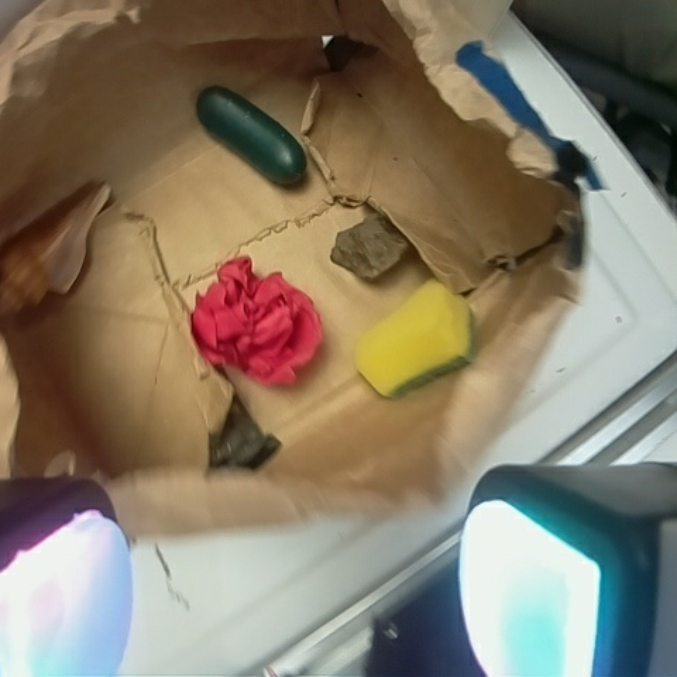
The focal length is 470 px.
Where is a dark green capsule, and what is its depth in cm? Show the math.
Position in the image: (226, 113)
Endpoints: (201, 95), (304, 174)
Size in the image = √((304 - 201)² + (174 - 95)²) = 130 px
True size ≈ 7.4 cm
Depth = focal length · true size / size in the image = 470 · 7.4 / 130 = 26.8 cm
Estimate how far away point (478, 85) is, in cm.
16.1
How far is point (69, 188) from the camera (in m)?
0.258
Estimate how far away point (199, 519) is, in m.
0.129
